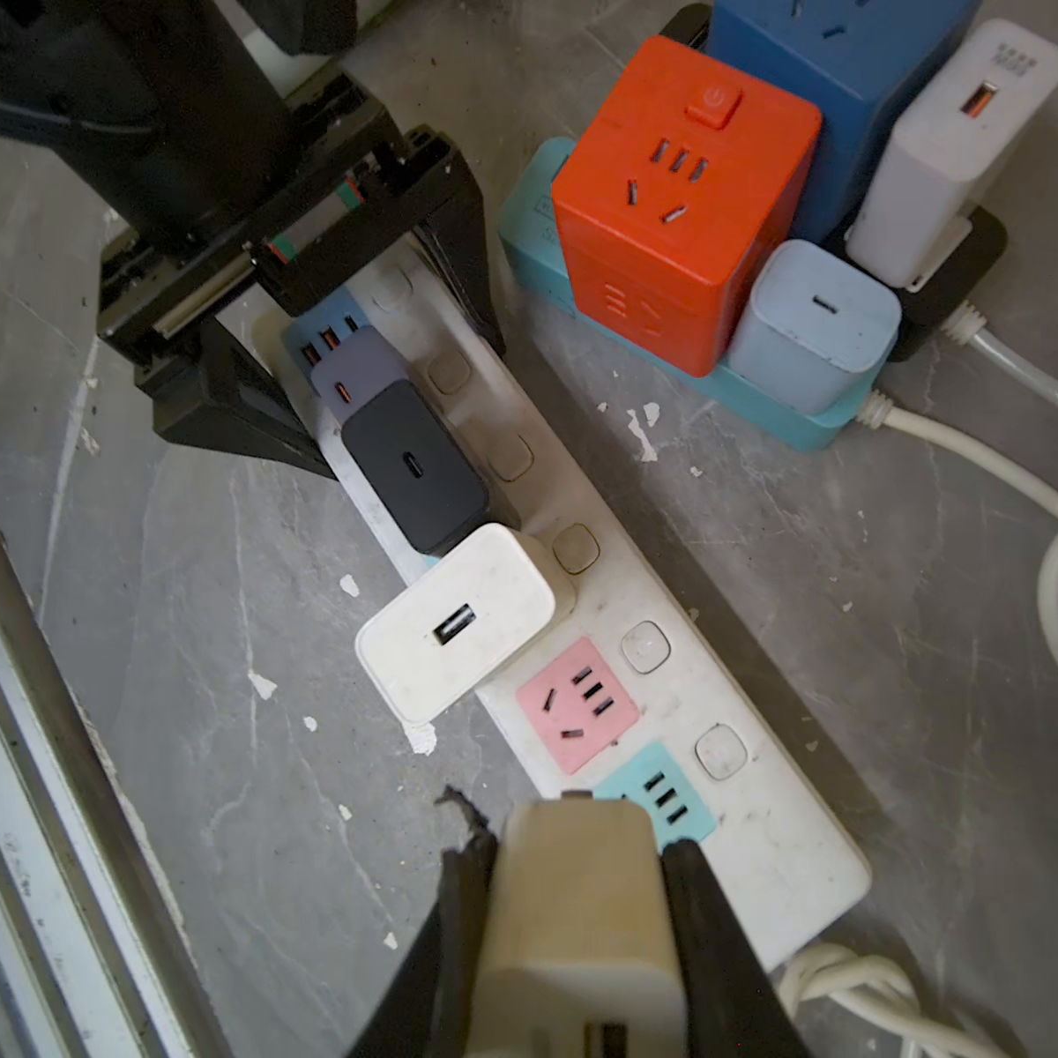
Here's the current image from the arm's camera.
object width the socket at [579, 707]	3.3 cm
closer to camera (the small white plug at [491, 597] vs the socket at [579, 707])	The small white plug
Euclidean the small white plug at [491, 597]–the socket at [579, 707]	6.8 cm
